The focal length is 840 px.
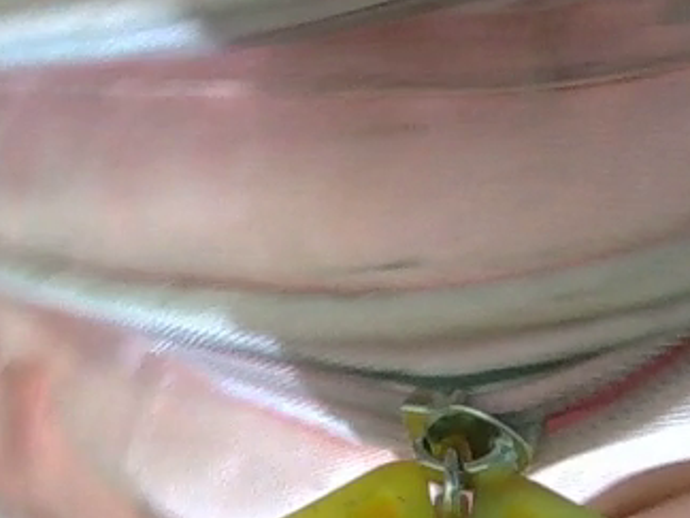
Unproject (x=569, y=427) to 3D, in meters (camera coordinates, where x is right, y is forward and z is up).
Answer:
(0.048, 0.176, -0.036)

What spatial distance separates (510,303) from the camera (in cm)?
17.4

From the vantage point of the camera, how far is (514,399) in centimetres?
18.1

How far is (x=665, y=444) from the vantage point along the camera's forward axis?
6.73 inches

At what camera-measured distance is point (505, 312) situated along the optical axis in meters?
0.17

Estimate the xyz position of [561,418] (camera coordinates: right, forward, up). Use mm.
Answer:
(46, 177, -34)

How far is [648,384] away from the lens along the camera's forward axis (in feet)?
0.56

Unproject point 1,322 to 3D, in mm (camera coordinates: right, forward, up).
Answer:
(-105, 273, -19)

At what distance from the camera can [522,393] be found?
180 millimetres

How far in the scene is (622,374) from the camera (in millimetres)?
172

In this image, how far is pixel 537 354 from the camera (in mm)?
177

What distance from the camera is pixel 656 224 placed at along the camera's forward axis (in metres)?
0.16
